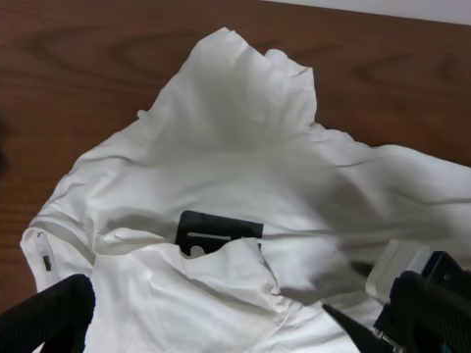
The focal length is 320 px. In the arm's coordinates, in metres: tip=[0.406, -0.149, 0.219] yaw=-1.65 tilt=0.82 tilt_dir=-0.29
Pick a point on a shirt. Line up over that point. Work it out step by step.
Shirt: pixel (241, 138)
Going straight down, the gripper lands at: (191, 288)
Error right in the picture ≈ 0.046 m
Error up in the picture ≈ 0.158 m
Picture right, in the arm's axes = (cos(yaw), sin(yaw)) = (cos(-1.65), sin(-1.65)) = (-0.079, -0.997)
Picture up, in the arm's axes = (-sin(yaw), cos(yaw)) = (0.997, -0.079)
Move = error right × picture right + error up × picture up = 0.046 × (-0.079, -0.997) + 0.158 × (0.997, -0.079) = (0.154, -0.058) m
Goal = tip + move = (0.406, -0.149) + (0.154, -0.058) = (0.560, -0.207) m
Distance to move = √(0.154² + (-0.058)²) = 0.165 m
Already lined up (within 0.02 m)? 0.165 ≥ 0.02, so no
